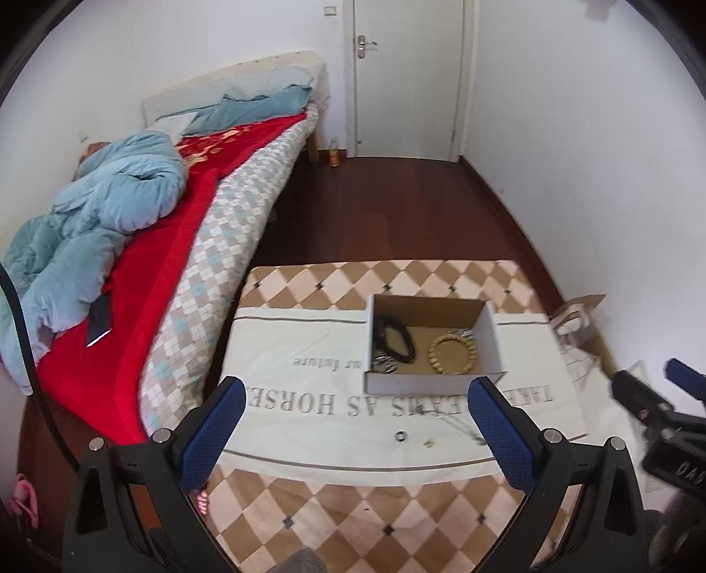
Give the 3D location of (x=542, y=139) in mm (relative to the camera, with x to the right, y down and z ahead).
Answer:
(906, -767, 901)

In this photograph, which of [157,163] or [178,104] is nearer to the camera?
[157,163]

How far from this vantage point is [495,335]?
13.03 inches

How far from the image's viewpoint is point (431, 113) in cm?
169.6

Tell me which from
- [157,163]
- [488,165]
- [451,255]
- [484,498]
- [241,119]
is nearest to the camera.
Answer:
[484,498]

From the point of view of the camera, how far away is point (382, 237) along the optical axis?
130.1 cm

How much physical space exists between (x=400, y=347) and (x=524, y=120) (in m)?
1.452

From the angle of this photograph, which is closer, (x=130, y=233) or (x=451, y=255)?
(x=130, y=233)

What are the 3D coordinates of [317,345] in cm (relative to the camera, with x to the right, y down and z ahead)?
(-5.8, 7.1, 40.9)

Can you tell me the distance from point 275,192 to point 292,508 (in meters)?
0.859

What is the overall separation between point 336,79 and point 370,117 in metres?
0.423

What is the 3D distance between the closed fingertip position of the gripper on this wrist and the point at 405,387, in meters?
0.222

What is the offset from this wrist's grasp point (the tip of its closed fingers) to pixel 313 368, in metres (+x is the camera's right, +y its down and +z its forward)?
(-0.060, 0.066, 0.252)

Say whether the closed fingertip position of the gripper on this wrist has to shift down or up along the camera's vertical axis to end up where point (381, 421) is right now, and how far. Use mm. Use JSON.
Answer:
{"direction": "down", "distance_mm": 127}

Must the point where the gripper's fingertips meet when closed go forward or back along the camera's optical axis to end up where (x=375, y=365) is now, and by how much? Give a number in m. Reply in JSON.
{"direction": "forward", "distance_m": 0.249}

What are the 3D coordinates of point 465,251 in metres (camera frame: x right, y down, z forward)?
(0.541, -0.230, 1.237)

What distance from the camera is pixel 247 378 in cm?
36.9

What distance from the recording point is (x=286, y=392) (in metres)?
0.358

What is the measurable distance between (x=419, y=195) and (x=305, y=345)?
1.467 metres

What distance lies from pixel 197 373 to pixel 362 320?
0.995 feet

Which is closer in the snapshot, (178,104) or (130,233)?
(130,233)

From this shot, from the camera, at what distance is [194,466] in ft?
0.200

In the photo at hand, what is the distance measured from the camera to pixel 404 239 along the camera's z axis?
4.227 ft

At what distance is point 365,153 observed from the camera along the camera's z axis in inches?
78.83

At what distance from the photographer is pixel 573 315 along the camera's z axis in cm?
62.6

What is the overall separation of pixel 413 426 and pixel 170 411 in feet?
1.200

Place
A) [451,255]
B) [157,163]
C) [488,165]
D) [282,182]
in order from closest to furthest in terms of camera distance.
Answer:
[157,163] < [282,182] < [451,255] < [488,165]
